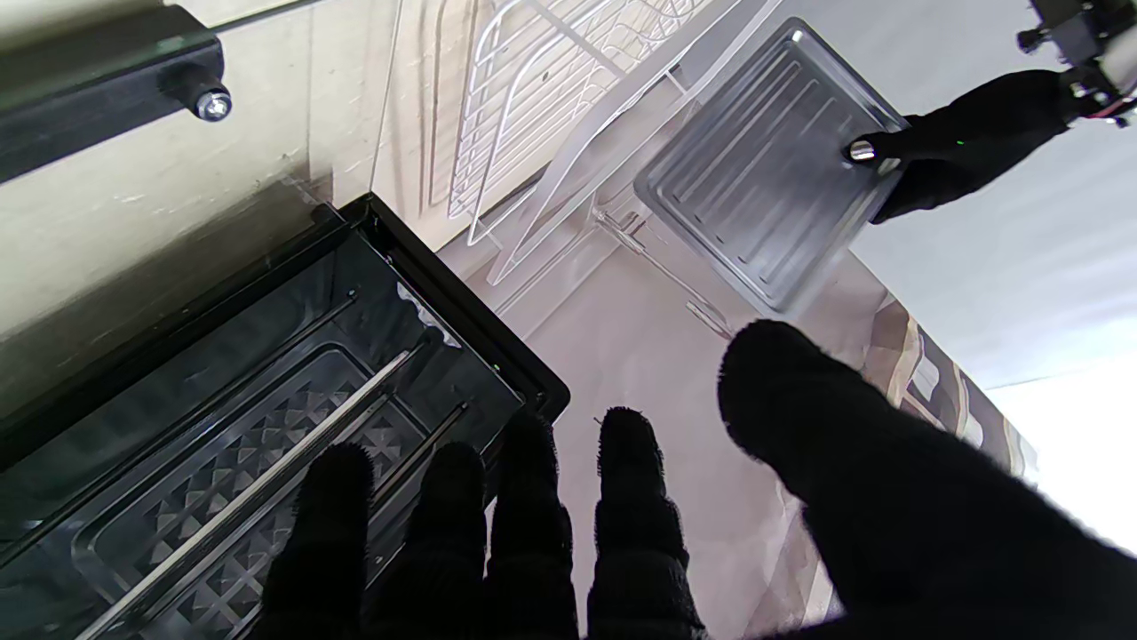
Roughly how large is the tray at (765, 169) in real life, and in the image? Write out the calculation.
Actual size: about 16.5 cm
Edge pixels: (709, 99), (854, 235)
Size in the image = sqrt((854 - 709)^2 + (235 - 99)^2) = 199 px
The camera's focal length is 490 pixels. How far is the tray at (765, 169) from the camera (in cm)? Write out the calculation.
Distance from the camera = focal length * actual size / size in the image = 490 * 16.5 / 199 = 40.6 cm
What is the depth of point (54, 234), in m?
0.169
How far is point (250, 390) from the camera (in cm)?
35.7
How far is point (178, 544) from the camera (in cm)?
32.4
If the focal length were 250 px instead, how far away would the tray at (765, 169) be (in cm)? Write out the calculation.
Distance from the camera = focal length * actual size / size in the image = 250 * 16.5 / 199 = 20.7 cm
